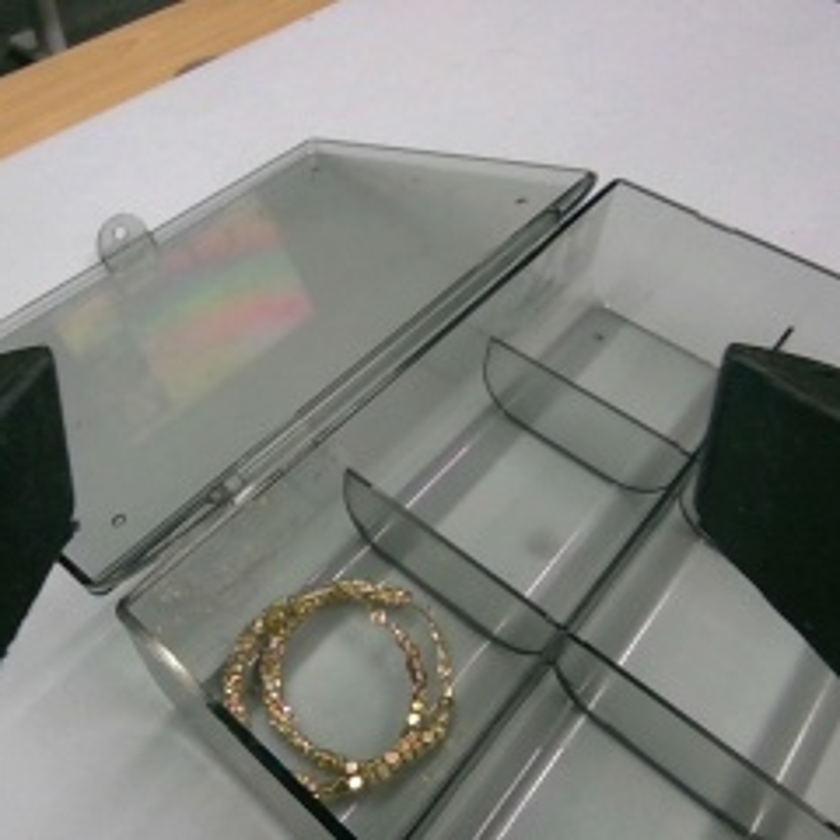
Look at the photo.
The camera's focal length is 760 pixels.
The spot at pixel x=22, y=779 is 0.000m above the work surface.
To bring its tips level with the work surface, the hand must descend 0.086m.
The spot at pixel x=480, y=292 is 0.043m above the work surface.
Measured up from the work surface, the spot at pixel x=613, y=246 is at 0.025m.
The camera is 0.174m above the work surface.
